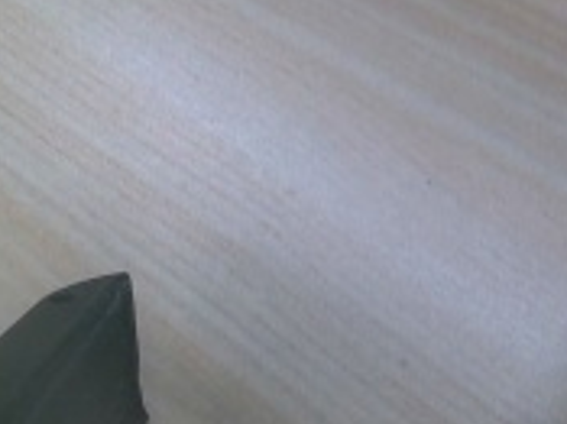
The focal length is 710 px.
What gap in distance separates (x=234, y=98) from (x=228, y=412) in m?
0.06

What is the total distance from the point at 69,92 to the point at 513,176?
0.08m

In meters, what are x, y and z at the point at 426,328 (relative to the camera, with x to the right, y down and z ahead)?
(0.024, 0.019, 0.114)

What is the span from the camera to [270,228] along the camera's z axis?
12.2cm

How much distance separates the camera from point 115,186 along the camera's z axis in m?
0.13

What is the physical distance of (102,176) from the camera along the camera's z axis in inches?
5.10

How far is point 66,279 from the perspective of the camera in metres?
0.12

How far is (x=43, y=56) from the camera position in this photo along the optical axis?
13.9 cm

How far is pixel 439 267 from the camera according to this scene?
4.58 inches

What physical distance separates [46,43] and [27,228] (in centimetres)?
3.6

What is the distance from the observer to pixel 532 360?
0.11 metres

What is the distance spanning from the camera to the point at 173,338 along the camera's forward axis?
0.12 meters

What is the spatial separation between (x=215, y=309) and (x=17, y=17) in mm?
70

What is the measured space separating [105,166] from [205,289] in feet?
0.10

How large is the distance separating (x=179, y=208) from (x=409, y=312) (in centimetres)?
4.4

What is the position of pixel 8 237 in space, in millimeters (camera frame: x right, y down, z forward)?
(-48, 5, 129)

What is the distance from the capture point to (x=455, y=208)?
0.12 m

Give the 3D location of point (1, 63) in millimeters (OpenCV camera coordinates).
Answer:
(-53, -28, 139)
